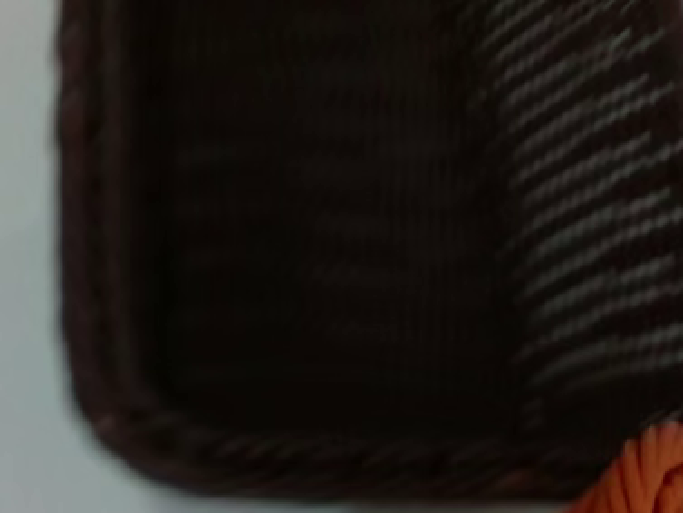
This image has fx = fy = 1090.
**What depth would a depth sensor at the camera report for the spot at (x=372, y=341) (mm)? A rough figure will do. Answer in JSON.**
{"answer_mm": 372}

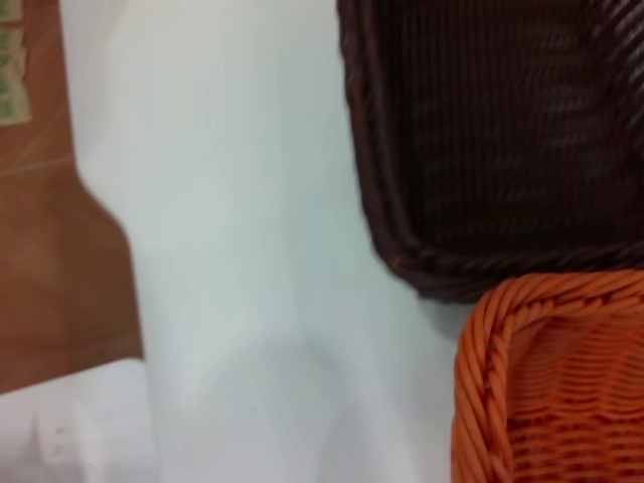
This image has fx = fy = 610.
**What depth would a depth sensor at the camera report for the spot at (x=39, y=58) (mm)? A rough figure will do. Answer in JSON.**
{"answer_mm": 1291}

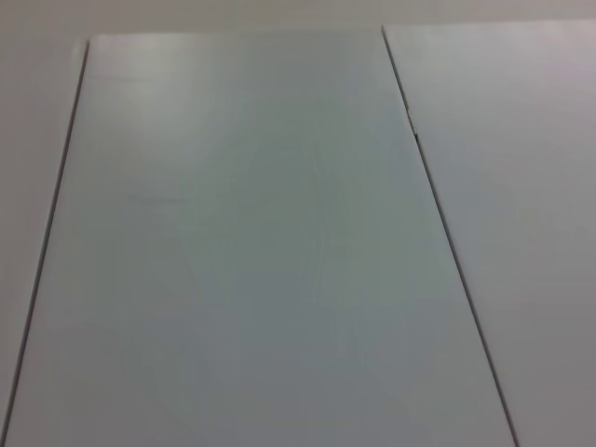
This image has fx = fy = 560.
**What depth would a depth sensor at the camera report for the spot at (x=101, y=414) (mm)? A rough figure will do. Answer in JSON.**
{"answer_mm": 442}

